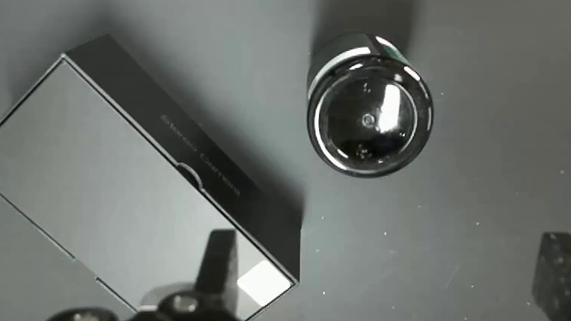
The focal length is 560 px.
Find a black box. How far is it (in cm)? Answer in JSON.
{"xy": [115, 187], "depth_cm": 34.0}
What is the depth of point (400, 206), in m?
0.42
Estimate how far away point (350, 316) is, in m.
0.46
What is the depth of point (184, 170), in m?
0.34
